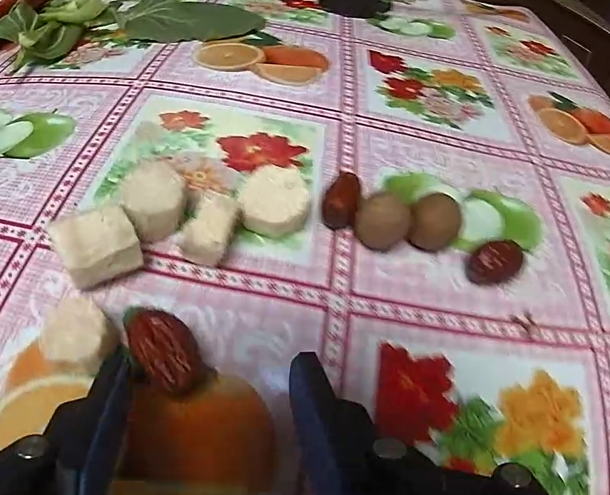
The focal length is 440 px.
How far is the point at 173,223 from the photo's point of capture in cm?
15.5

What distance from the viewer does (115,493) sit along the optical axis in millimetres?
100

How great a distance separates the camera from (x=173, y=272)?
152 millimetres

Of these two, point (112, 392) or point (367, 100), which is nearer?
point (112, 392)

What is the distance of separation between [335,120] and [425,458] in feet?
0.627

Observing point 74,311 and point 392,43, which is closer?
point 74,311

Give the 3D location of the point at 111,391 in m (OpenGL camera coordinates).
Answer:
(-0.044, -0.034, -0.091)

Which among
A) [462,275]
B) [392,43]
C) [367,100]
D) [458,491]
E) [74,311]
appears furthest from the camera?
[392,43]

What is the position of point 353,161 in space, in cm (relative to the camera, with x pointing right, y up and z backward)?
(2.5, 4.2, -21.2)

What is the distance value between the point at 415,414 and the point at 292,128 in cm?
15.1

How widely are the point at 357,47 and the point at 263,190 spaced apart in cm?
20.2

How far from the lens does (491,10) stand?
0.436 m

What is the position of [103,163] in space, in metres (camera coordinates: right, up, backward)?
(-0.090, 0.039, -0.182)

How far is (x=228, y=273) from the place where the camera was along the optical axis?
15.6 centimetres

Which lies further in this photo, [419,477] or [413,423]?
[413,423]

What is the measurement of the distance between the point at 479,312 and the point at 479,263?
0.062 feet

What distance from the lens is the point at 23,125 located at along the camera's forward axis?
0.194 metres

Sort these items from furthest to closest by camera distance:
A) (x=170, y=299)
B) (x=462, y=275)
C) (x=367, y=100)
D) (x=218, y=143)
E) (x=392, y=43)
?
(x=392, y=43) → (x=367, y=100) → (x=218, y=143) → (x=462, y=275) → (x=170, y=299)

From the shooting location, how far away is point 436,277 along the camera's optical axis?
0.172 meters

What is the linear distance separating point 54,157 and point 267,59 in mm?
154

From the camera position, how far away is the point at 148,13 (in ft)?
0.970

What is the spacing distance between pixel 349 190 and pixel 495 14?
40.0 cm

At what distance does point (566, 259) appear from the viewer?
0.619 ft
